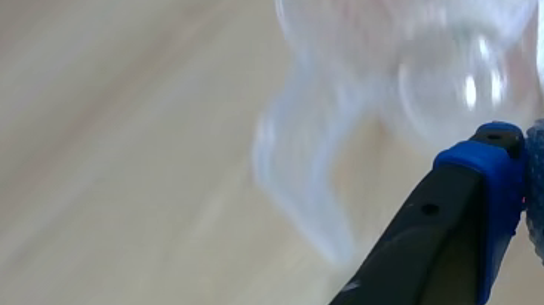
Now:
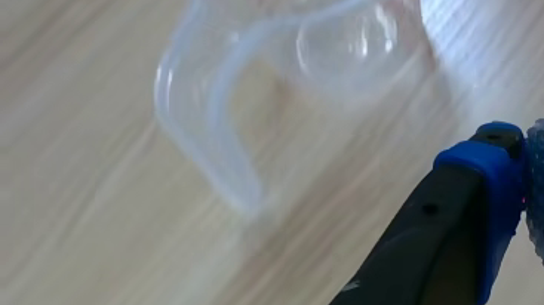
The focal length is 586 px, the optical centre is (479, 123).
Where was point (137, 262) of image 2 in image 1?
[230, 302]
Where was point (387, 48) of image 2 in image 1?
[495, 96]
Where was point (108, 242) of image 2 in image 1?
[205, 277]
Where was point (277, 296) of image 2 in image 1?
out of view
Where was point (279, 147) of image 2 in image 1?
[377, 194]
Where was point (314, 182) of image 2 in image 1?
hidden
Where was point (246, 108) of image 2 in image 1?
[346, 149]
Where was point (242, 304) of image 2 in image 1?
out of view
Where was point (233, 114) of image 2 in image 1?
[333, 154]
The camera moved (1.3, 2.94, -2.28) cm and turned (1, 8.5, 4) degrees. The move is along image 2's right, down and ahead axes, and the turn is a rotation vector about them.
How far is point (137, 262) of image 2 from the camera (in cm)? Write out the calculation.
In image 1: (230, 302)
Lens distortion: small
Without the rotation = (230, 302) rotated by (-1, -8.5, -4) degrees = (133, 349)
Disparity in y = 349 − 262 = 87 px
Pixels from centre = 349 − 123 = 226 px
Depth = (focal length × move down − pixels from centre × move ahead) ÷ disparity = (586 × 2.94 − 226 × (-2.28)) ÷ 87 = (1722.84 − (-515.28)) ÷ 87 = 2238.12 ÷ 87 = 25.7 cm
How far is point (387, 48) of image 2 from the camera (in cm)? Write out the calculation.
In image 1: (495, 96)
Lens distortion: small
Without the rotation = (495, 96) rotated by (-1, -8.5, -4) degrees = (406, 108)
Disparity in y = 108 − 48 = 60 px
Pixels from centre = 108 − 123 = -15 px
Depth = (focal length × move down − pixels from centre × move ahead) ÷ disparity = (586 × 2.94 − (-15) × (-2.28)) ÷ 60 = (1722.84 − 34.2) ÷ 60 = 1688.64 ÷ 60 = 28.1 cm
